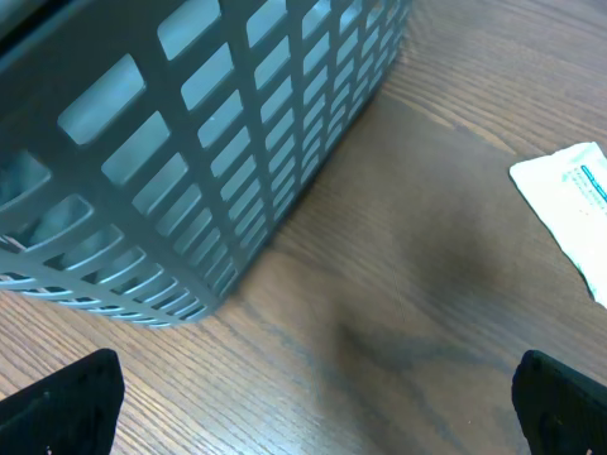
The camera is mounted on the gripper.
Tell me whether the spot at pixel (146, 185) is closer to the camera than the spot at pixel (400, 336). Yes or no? yes
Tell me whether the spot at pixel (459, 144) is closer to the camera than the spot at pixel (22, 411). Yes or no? no
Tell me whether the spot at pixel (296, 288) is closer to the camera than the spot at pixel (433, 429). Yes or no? no
